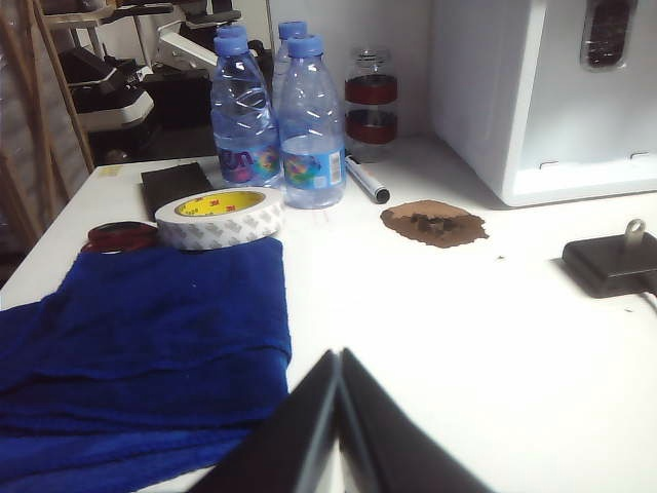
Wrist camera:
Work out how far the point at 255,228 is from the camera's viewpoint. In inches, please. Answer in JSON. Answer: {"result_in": 15.7}
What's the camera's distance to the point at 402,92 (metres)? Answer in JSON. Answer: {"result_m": 0.617}
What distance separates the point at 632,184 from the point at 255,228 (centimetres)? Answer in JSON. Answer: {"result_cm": 36.5}
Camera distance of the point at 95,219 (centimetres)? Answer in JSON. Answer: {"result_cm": 49.7}
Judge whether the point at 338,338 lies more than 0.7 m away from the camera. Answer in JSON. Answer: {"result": false}
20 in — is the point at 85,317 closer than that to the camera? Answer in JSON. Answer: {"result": true}
